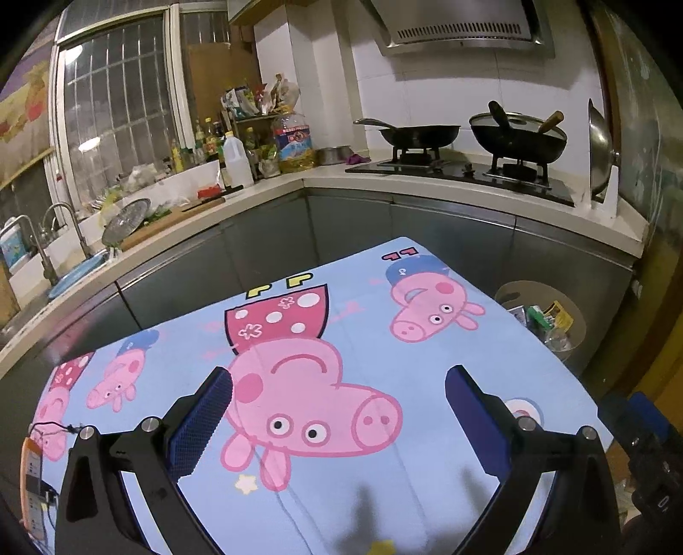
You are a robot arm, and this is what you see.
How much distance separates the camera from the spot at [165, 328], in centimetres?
46.1
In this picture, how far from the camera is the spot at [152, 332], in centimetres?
45.4
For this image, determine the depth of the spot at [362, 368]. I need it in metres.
0.336
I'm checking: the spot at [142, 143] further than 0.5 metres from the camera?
yes
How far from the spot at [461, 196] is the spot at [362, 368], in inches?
19.9
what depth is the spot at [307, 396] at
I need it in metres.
0.312
